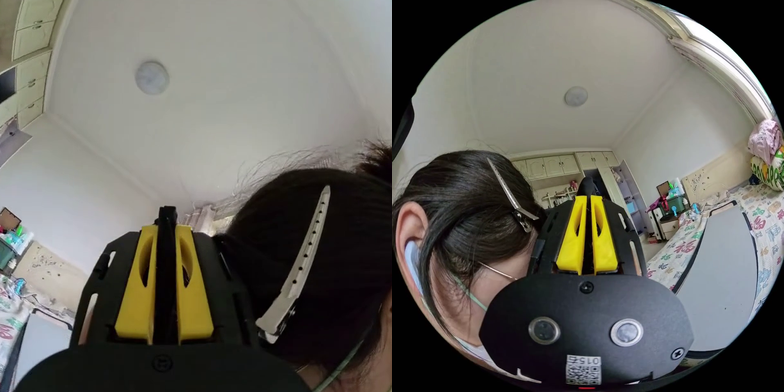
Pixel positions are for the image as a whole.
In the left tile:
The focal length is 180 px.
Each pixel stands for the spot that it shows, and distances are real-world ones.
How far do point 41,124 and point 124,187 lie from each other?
269.6 cm

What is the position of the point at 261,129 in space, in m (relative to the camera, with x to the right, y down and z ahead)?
(0.940, -0.943, 2.446)

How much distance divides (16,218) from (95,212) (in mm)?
1689

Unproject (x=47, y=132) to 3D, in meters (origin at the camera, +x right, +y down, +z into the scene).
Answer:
(-3.389, -1.657, 3.180)

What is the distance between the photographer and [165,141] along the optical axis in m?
3.16

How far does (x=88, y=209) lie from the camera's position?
3.44 m

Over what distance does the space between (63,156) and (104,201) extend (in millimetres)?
1452

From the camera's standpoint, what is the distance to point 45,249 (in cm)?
253.9

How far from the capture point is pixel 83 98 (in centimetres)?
277.8

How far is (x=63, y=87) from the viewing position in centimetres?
260.6

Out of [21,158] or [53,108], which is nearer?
[21,158]

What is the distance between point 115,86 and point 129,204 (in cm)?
272.2

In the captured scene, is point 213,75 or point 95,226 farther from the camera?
point 95,226

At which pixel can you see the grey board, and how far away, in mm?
(34, 344), 665 mm

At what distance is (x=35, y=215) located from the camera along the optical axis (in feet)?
8.37

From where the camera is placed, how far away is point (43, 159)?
9.787ft

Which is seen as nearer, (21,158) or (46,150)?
(21,158)

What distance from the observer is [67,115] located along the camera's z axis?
3.18 meters
